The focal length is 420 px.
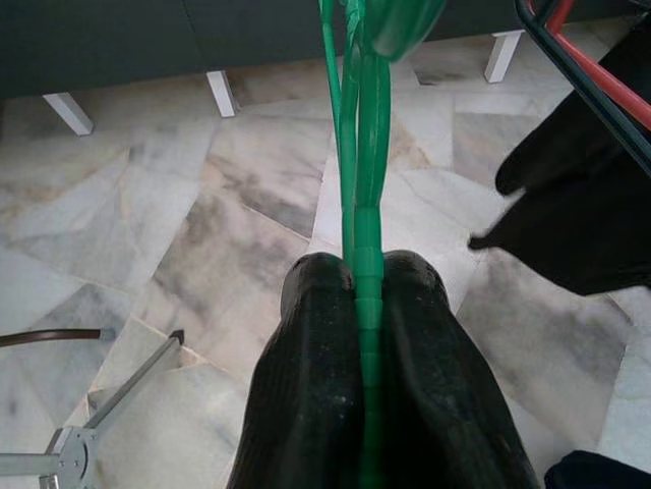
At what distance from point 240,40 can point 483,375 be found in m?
0.92

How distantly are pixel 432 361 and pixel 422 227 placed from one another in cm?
89.9

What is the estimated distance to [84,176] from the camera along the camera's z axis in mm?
1032

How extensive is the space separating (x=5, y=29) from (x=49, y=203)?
384 millimetres

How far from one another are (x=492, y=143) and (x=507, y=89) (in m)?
0.19

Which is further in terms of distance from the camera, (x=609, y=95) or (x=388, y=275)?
(x=609, y=95)

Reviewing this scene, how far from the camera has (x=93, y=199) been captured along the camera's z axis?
3.294ft

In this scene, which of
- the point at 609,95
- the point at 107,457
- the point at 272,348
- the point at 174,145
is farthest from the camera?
the point at 174,145

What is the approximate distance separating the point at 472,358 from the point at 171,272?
0.93 metres

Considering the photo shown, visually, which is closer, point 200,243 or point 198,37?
point 198,37

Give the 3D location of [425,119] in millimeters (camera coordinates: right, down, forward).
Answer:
(238, -328, 1072)

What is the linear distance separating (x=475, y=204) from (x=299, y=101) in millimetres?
532

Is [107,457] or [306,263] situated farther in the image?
[107,457]

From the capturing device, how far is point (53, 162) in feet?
3.47

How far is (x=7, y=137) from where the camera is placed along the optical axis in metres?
1.10

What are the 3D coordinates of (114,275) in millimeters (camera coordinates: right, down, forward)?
(-487, 64, 917)

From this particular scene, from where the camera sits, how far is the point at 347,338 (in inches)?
2.53

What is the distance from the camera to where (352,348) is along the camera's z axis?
0.207ft

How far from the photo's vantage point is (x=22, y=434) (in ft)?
2.58

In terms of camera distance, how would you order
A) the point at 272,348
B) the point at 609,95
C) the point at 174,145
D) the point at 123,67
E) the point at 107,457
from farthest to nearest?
the point at 174,145
the point at 123,67
the point at 107,457
the point at 609,95
the point at 272,348

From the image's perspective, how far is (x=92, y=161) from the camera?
41.38 inches

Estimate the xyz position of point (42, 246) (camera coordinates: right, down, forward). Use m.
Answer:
(-0.678, -0.002, 0.957)

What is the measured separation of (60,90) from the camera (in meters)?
0.88
